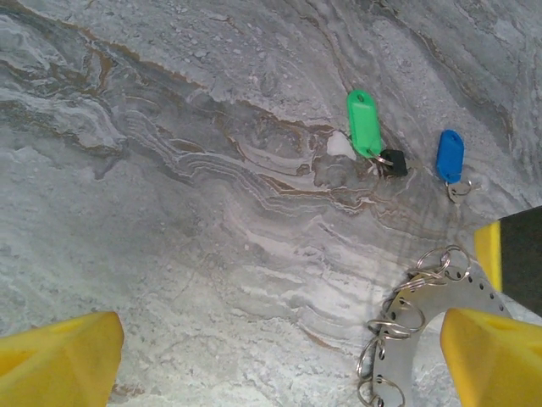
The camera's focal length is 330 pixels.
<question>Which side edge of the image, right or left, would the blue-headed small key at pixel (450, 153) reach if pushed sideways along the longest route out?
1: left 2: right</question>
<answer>1</answer>
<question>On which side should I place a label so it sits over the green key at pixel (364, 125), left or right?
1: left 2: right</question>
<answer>2</answer>
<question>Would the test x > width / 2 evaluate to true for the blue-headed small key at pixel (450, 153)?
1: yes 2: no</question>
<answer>1</answer>
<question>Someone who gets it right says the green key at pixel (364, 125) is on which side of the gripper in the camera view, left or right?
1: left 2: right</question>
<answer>2</answer>
